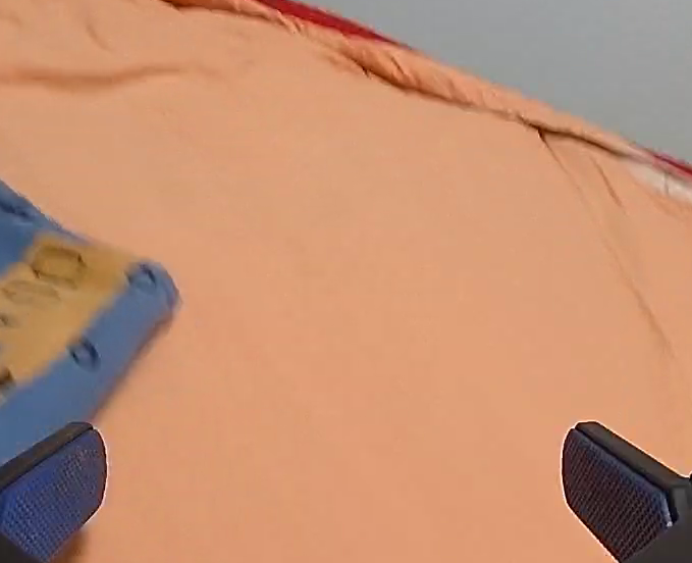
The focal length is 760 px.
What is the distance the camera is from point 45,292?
214mm

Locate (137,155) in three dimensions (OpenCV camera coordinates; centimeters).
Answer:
(-9.3, -5.6, 32.8)

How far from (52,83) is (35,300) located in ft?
0.643

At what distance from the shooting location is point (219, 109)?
1.321ft

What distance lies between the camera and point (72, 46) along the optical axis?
416 mm

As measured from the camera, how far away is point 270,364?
242 mm

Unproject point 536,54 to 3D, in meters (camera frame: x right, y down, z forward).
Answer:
(0.394, -0.465, 1.492)

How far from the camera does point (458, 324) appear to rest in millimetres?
301

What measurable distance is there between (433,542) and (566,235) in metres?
0.263

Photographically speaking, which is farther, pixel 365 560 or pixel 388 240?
pixel 388 240

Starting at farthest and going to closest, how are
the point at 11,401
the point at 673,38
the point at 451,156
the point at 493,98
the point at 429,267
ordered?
1. the point at 673,38
2. the point at 493,98
3. the point at 451,156
4. the point at 429,267
5. the point at 11,401

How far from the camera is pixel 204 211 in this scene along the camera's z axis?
307mm

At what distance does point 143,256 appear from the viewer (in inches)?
10.46

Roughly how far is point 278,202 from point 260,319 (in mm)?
88

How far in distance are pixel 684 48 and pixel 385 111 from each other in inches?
48.22

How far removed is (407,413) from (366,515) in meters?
0.050

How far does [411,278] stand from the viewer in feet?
1.045

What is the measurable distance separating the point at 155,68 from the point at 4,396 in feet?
0.957

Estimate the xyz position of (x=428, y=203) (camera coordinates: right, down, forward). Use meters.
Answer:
(0.042, -0.040, 0.389)

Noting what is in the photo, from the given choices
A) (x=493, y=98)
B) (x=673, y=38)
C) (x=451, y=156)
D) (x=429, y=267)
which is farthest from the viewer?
(x=673, y=38)

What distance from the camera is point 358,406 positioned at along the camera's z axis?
0.787ft

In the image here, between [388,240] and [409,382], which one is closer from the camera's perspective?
[409,382]

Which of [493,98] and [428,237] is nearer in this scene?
[428,237]
